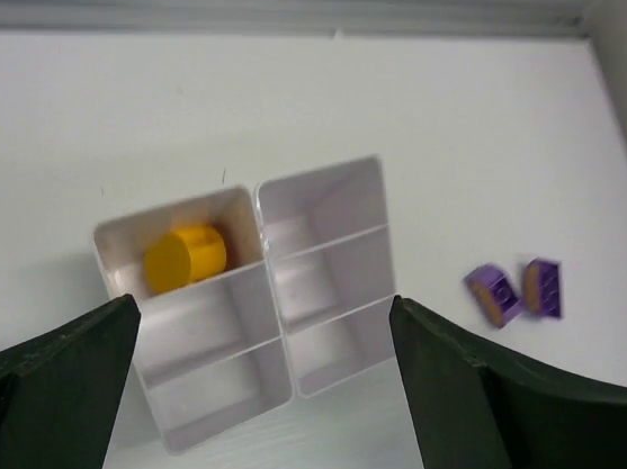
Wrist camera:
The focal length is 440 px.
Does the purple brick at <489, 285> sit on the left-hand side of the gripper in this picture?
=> Nope.
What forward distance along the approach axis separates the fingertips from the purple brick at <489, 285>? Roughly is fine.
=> It's 7 inches.
